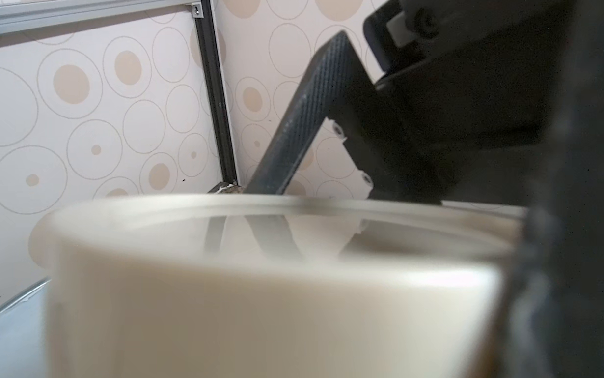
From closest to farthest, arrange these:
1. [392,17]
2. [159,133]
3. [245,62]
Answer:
[392,17]
[159,133]
[245,62]

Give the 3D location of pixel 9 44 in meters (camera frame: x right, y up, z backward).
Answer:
(-0.413, 0.190, -0.479)

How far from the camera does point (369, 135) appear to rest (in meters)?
0.113

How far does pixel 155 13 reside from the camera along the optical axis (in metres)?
0.676

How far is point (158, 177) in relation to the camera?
756mm

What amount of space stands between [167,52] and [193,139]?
19.4 cm

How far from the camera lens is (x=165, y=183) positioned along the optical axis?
30.56 inches

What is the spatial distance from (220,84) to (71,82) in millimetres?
338

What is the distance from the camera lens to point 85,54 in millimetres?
573

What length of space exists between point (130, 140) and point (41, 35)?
217 millimetres

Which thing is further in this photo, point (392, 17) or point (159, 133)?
point (159, 133)

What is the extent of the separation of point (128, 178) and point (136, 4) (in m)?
0.310

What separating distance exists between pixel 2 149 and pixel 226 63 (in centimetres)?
47.4

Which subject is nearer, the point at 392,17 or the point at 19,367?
the point at 392,17

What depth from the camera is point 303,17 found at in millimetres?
682

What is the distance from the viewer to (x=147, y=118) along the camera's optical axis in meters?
0.703

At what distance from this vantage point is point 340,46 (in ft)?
0.354

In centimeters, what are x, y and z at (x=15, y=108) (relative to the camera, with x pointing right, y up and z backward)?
(-42.5, 11.1, -50.0)

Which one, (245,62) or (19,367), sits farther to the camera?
(245,62)

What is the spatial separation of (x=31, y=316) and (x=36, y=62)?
1.435 ft

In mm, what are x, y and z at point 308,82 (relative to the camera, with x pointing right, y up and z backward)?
(2, 32, -105)

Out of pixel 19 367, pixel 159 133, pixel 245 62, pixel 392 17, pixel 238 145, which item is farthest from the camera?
pixel 238 145

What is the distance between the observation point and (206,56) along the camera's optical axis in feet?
2.631
